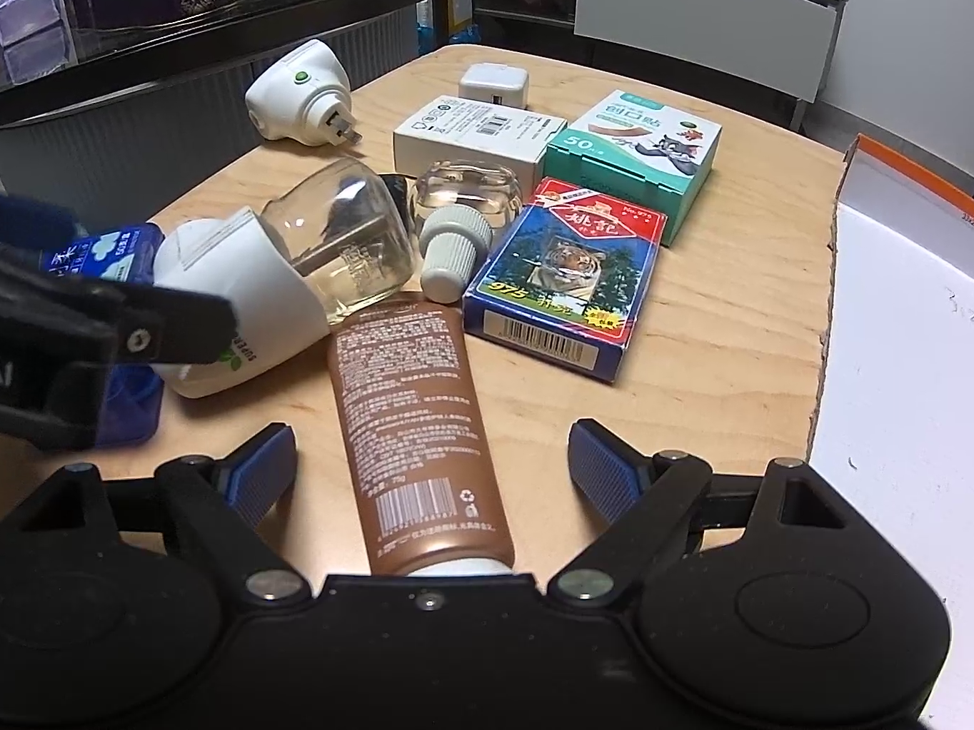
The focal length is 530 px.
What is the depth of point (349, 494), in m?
0.151
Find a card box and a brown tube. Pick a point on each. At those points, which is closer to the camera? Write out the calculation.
Card box: at (561, 280), depth: about 18.8 cm
Brown tube: at (418, 431), depth: about 13.5 cm
Comparison: 13.5 < 18.8
Closer to the camera: brown tube
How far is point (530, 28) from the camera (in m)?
1.495
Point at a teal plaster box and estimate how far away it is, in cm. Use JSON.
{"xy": [640, 158], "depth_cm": 23.0}
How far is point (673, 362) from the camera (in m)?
0.183
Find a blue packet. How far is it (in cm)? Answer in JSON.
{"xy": [122, 247], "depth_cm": 18.6}
